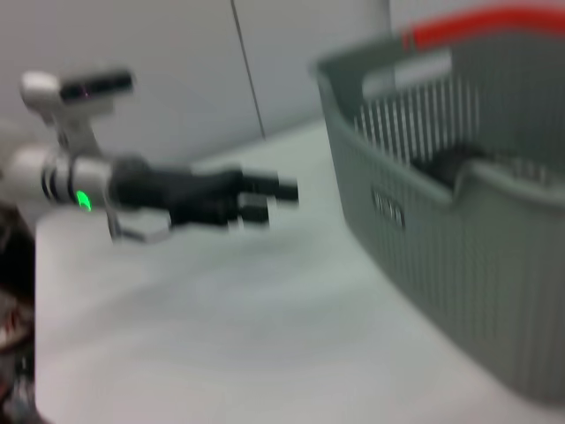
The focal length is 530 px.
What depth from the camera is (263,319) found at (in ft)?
1.71

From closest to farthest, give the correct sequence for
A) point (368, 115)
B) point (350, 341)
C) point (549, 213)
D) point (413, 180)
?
point (549, 213) < point (413, 180) < point (350, 341) < point (368, 115)

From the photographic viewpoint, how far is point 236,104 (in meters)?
0.88

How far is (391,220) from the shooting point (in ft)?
1.50

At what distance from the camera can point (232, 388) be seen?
456 millimetres

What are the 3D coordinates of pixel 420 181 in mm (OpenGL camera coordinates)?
(94, 23, -378)

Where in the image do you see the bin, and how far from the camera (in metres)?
(424,222), 0.401 metres

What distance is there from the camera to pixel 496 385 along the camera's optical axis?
0.41m

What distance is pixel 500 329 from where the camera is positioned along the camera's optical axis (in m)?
0.37

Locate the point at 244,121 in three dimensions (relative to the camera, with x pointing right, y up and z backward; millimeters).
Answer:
(-72, 157, -897)

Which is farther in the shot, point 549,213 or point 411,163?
point 411,163

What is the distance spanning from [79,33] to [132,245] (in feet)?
1.01

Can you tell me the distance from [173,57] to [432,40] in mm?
396

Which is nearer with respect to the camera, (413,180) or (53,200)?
(413,180)

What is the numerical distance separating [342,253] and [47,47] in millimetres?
500

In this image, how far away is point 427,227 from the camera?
0.40 metres

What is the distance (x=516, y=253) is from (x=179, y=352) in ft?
1.04

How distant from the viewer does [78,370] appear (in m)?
0.51
